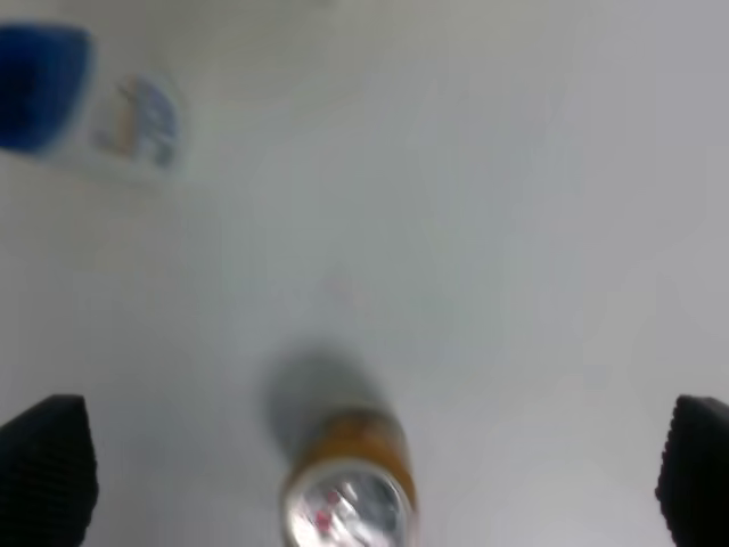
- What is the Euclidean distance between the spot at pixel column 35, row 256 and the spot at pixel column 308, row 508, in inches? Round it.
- 8 in
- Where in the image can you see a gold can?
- column 347, row 490
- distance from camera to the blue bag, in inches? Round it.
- Not in this picture
